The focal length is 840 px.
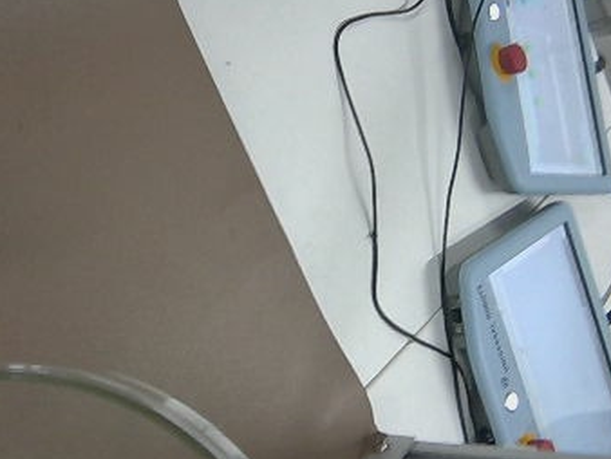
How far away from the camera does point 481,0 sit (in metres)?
0.76

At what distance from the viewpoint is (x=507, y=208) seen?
80.6cm

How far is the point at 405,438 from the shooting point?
1.550ft

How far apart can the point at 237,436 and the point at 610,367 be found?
1.802ft

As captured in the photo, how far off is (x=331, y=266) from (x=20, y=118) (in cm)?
32.1

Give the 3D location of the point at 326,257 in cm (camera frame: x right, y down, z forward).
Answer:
(1.5, 2.1, 62.4)

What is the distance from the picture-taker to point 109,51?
384 mm

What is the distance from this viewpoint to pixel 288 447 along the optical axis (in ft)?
1.42

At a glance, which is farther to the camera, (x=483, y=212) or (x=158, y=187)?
(x=483, y=212)

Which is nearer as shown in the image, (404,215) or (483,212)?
(404,215)

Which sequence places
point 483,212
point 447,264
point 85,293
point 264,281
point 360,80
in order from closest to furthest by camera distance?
1. point 85,293
2. point 264,281
3. point 360,80
4. point 447,264
5. point 483,212

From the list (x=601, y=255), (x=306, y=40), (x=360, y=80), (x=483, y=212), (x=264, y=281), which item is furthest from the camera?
(x=601, y=255)

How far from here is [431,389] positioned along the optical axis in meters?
0.69

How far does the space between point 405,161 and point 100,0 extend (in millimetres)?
372

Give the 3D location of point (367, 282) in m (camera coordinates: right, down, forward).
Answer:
(0.048, 0.041, 0.654)

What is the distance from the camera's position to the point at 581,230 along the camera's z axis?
2.980ft

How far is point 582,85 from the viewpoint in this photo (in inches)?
35.15

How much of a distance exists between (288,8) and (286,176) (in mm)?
131

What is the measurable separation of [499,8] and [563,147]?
0.15 m

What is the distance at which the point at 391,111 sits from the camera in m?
0.70

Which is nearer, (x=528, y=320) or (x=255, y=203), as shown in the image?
(x=255, y=203)

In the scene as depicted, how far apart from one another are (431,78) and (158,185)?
414 mm

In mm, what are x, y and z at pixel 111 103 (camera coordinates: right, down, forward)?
(-90, -58, 381)
